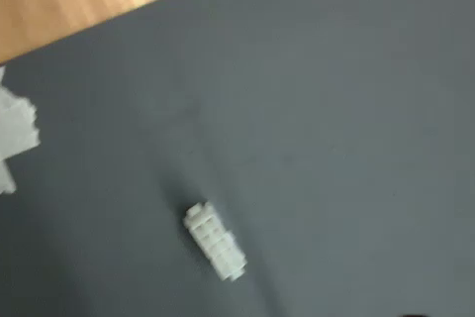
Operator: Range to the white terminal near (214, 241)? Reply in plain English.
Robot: The white terminal near (214, 241) sits about 21.5 cm away.
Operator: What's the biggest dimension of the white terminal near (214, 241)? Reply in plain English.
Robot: close to 3.2 cm
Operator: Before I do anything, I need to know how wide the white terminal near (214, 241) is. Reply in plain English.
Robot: Probably around 1.2 cm.
